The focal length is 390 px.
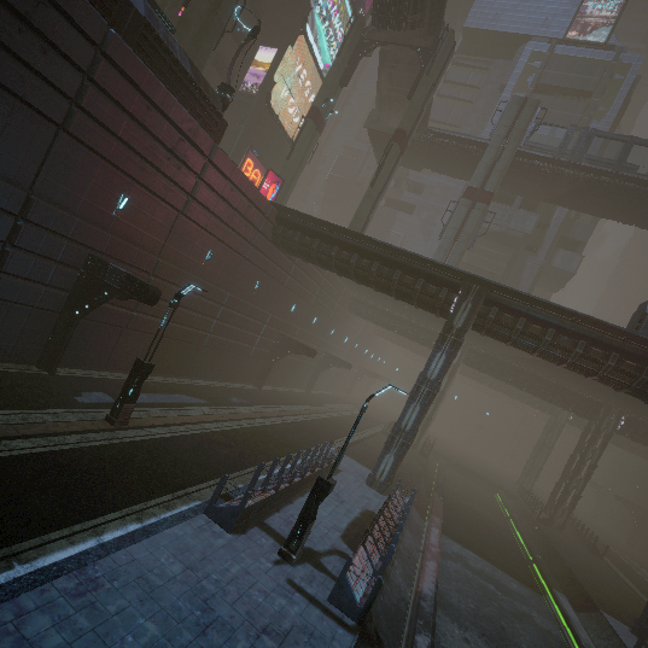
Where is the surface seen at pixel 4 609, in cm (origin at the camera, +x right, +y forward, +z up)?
(-495, 555, -442)

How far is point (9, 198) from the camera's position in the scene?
467 inches

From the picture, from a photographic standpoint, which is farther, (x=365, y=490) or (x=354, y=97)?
(x=354, y=97)

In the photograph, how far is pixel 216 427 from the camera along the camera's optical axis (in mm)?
17732

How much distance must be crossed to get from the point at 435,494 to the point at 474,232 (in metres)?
20.2

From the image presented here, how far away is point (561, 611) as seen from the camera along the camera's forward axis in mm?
18498

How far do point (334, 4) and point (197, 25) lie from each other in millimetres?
23593

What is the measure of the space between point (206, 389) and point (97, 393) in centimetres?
882

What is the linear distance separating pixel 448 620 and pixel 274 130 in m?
38.3

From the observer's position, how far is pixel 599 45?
45.8 m

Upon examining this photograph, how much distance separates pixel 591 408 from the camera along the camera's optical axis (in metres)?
34.6

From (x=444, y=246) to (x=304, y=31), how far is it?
22595mm

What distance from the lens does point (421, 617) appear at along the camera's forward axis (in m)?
11.5

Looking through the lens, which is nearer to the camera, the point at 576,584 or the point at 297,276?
the point at 576,584

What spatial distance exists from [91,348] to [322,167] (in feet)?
192

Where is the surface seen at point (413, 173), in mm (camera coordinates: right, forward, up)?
(11553, 52315, 19645)

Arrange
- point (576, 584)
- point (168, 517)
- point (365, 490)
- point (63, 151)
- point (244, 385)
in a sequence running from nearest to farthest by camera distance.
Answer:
point (168, 517) → point (63, 151) → point (365, 490) → point (576, 584) → point (244, 385)

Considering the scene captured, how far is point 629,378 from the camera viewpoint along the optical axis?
58.2 feet

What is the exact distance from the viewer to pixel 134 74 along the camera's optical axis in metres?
13.8

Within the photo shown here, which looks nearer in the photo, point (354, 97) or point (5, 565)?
point (5, 565)

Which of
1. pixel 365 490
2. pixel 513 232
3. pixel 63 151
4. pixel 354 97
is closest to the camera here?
pixel 63 151

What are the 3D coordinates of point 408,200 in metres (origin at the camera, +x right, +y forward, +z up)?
(10.87, 51.85, 15.93)

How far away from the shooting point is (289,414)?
27414 mm
